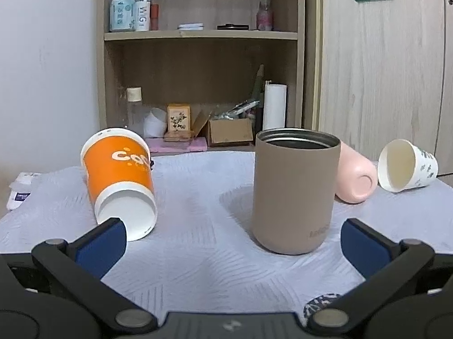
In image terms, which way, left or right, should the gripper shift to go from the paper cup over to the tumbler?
right

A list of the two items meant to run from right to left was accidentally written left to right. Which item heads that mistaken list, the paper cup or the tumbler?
the paper cup

